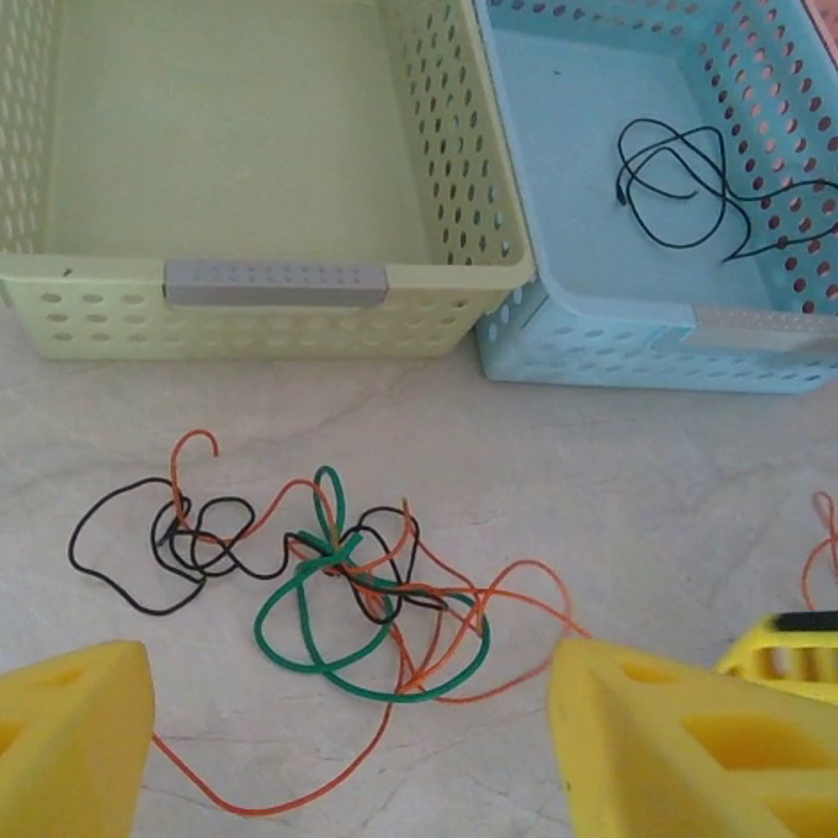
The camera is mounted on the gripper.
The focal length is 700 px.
Down or up in the picture: which way must the green basket seen at (253, 169) go to end up at the blue basket seen at (621, 312)?
=> Down
With the blue basket seen at (621, 312) as the goal, is the required motion of the green basket seen at (253, 169) to the left or to the right in the image?
=> Right
